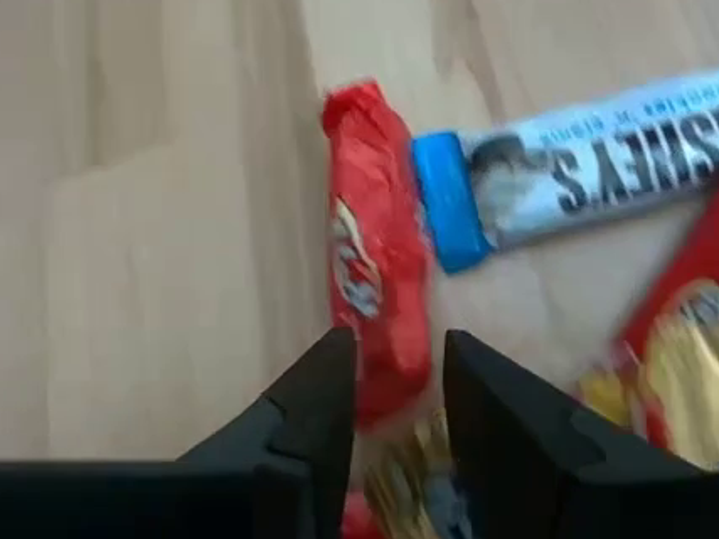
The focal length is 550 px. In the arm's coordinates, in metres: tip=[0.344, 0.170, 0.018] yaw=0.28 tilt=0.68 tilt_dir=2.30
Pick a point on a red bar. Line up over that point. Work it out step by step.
Red bar: pixel (376, 287)
Spot straight below the gripper: (407, 348)
Offset right in the image: about -0.006 m
Offset up in the image: about 0.012 m
Image right, in the arm's axes = (cos(yaw), sin(yaw)) = (cos(0.28), sin(0.28)) = (0.961, 0.276)
Image up, in the arm's axes = (-sin(yaw), cos(yaw)) = (-0.276, 0.961)
Move = offset right * image right + offset up * image up = -0.006 * (0.961, 0.276) + 0.012 * (-0.276, 0.961) = (-0.009, 0.010) m
New position = tip + move = (0.344, 0.170) + (-0.009, 0.010) = (0.335, 0.180) m
Distance to move = sqrt((-0.009)^2 + 0.010^2) = 0.013 m
Lined up before the move (within 0.02 m)? 0.013 < 0.02, so yes
